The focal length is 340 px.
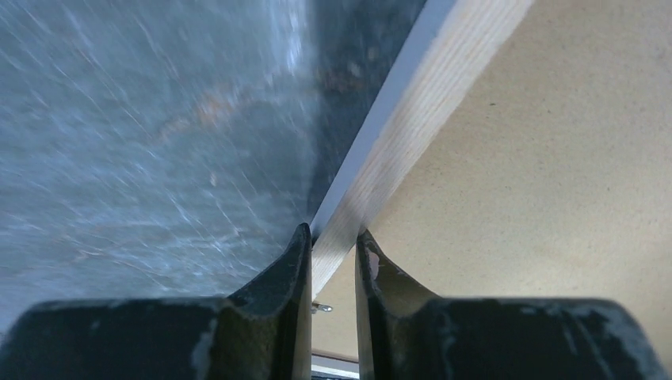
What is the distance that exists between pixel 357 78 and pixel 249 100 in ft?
0.12

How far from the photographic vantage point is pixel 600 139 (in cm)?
11.8

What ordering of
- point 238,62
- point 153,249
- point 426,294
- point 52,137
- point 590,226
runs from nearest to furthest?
point 426,294 < point 238,62 < point 52,137 < point 590,226 < point 153,249

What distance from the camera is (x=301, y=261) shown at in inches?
3.97

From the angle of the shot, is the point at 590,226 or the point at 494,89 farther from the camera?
the point at 590,226

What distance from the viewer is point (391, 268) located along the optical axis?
9.5 cm

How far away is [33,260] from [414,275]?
0.24m

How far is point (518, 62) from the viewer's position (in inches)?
3.92

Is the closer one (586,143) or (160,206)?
(586,143)

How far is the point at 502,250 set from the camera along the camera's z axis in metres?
0.17

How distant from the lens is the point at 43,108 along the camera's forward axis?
12.3 centimetres

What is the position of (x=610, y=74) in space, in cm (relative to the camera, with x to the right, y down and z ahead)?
(7.9, -3.5, 10.0)

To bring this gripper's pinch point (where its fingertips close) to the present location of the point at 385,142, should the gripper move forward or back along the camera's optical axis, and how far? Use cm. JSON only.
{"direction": "back", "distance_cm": 3.6}

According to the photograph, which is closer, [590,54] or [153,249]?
[590,54]

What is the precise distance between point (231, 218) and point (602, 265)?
191 millimetres

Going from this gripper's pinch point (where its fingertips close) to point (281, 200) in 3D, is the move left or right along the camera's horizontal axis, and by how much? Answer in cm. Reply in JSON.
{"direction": "left", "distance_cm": 2.5}

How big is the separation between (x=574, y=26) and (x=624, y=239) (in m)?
0.12

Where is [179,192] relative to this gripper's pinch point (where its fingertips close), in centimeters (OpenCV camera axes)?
(-7.1, -1.8, 0.4)

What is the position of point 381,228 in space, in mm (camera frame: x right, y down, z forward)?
(19, 17, 161)

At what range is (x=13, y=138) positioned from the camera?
136 millimetres

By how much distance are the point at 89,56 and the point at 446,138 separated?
121 mm

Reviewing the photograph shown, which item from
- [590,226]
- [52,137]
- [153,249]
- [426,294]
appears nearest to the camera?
[426,294]

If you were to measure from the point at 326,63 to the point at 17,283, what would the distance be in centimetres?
28.4

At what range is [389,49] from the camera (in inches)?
3.88

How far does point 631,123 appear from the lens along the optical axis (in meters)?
0.11

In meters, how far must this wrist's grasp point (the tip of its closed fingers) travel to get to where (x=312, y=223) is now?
0.01

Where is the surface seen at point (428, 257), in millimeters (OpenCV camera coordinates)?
(45, 35, 179)
